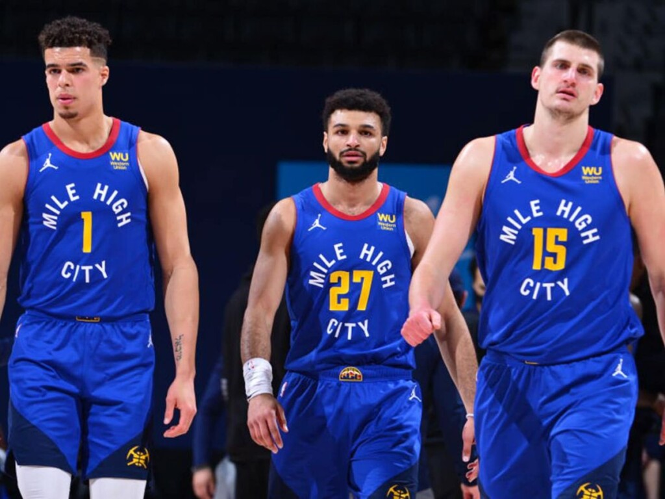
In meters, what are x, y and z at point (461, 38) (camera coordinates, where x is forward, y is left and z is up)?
(24.01, -1.26, 2.06)

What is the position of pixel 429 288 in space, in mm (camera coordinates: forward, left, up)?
(9312, -368, -146)

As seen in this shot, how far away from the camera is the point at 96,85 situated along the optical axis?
34.1 feet

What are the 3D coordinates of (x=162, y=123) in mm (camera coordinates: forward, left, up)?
(19754, 1370, 1015)

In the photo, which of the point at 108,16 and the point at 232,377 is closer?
the point at 232,377

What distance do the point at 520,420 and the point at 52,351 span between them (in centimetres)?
191

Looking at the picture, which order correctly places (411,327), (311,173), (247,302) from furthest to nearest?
(311,173)
(247,302)
(411,327)

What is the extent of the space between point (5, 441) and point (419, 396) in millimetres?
3291

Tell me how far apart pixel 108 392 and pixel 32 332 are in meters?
0.42

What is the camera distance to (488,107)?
2015 centimetres

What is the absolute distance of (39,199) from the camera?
10082 millimetres

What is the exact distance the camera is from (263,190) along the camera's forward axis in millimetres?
19973

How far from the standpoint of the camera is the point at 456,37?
78.7 feet

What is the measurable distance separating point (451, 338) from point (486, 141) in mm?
1392

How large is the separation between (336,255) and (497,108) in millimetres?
9438

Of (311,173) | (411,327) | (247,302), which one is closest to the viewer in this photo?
(411,327)

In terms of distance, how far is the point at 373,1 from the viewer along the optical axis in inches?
956

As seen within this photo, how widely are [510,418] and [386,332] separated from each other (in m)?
1.43

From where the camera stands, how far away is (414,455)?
34.6ft

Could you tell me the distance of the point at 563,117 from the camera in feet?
31.7

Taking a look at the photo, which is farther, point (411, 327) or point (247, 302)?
point (247, 302)

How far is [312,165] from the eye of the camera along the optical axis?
1990 cm

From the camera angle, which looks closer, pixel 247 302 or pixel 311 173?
pixel 247 302
